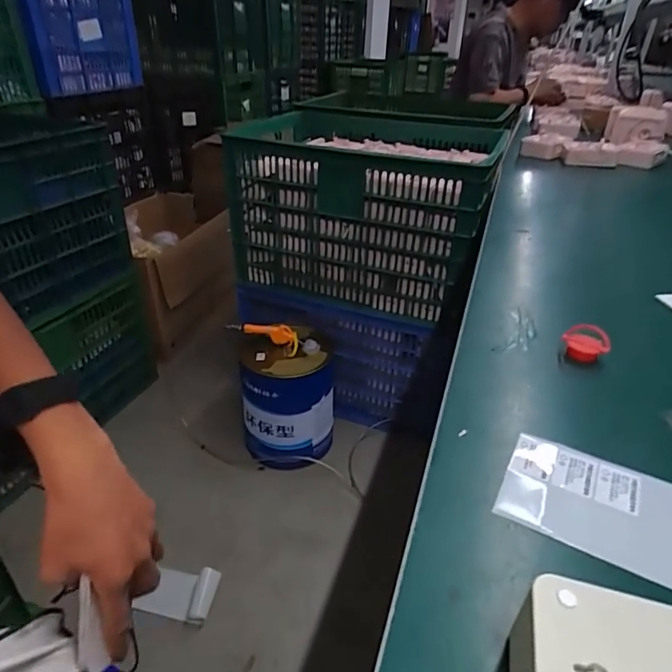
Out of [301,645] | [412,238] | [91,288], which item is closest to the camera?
[301,645]

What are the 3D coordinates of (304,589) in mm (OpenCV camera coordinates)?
(-64, 522, 995)

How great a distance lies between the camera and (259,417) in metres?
1.185

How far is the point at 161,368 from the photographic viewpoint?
1.499 metres

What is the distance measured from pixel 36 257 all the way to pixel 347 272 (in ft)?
2.304

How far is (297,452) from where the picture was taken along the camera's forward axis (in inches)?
48.00

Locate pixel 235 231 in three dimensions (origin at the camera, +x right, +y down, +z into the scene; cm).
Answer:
(-25.9, -26.9, 123.9)

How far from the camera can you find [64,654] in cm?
35.4

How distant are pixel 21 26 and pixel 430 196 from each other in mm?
1214

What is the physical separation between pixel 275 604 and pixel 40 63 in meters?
1.533

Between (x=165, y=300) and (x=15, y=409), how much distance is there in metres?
1.156

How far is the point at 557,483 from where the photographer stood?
1.194 ft

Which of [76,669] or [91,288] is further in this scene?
[91,288]

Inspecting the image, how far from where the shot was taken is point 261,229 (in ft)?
3.934

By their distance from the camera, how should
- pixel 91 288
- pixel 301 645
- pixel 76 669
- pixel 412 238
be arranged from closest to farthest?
pixel 76 669
pixel 301 645
pixel 412 238
pixel 91 288

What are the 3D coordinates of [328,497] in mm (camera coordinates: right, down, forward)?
(-19, 393, 1174)

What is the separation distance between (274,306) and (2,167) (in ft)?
2.176

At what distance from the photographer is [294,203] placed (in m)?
1.142

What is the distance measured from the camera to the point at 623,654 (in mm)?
216

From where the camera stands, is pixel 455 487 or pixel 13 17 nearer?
pixel 455 487

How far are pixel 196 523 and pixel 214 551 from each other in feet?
0.279

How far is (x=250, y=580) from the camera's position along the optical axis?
3.344ft

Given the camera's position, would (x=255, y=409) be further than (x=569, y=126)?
No
